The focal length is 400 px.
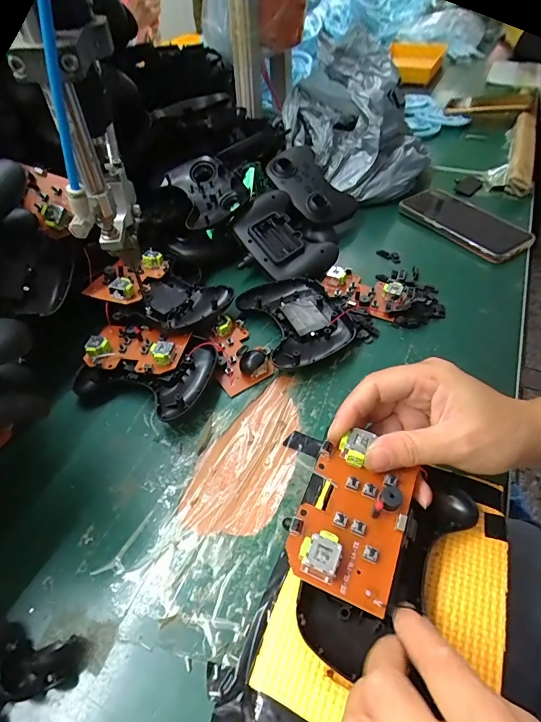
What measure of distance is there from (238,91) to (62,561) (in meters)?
0.638

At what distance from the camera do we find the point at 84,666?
9.26 inches

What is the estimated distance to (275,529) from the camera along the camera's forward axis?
281mm

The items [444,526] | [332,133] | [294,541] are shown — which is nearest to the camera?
[294,541]

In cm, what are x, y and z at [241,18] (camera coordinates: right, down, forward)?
(-3.8, -45.3, 53.5)

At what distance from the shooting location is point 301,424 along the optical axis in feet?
1.119

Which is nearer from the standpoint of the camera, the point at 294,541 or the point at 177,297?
the point at 294,541

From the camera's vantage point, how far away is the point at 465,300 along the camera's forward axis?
43.2 cm

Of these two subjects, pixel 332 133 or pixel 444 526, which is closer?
pixel 444 526

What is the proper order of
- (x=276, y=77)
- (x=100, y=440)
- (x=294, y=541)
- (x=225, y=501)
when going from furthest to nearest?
(x=276, y=77) > (x=100, y=440) > (x=225, y=501) > (x=294, y=541)

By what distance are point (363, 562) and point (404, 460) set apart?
59 millimetres

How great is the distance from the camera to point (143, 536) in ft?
0.928

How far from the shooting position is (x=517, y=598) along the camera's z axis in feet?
1.097

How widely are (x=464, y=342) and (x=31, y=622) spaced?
420 mm

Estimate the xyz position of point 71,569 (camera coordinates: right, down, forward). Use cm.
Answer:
(-13.3, 13.9, 27.1)

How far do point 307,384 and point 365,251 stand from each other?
225 mm

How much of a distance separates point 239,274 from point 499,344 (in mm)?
287

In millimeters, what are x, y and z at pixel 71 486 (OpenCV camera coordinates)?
(-152, 95, 307)

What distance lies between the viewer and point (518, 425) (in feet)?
0.775

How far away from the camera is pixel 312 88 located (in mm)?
619

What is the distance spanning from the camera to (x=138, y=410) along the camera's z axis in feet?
1.174

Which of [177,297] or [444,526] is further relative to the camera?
[177,297]

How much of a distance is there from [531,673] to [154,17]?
1.553m
